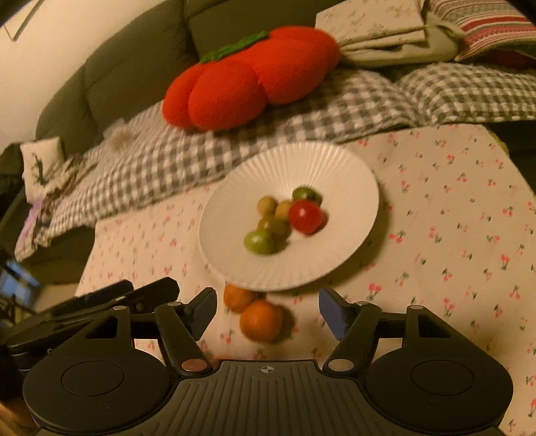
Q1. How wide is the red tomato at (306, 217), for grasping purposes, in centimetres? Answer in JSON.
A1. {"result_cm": 4}

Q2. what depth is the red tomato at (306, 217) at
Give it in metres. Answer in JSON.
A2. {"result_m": 0.27}

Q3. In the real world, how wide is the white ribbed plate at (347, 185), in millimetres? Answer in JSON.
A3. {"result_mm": 208}

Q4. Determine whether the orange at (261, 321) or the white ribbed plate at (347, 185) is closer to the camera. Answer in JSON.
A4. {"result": "orange"}

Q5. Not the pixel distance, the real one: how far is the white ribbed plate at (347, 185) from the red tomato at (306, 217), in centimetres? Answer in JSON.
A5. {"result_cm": 7}

